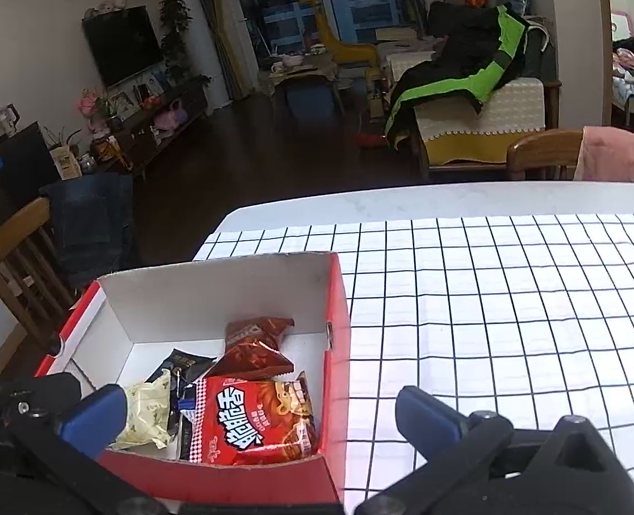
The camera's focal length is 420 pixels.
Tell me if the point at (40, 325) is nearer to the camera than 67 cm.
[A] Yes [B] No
[B] No
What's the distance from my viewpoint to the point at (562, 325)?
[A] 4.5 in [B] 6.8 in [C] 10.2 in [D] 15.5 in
[D] 15.5 in
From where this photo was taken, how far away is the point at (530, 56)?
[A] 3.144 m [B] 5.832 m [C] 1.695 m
[C] 1.695 m
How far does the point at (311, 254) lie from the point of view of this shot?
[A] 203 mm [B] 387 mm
[B] 387 mm
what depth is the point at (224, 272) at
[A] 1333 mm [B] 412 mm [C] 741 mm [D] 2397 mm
[B] 412 mm
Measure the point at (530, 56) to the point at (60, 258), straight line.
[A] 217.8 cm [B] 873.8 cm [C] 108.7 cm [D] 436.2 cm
[A] 217.8 cm
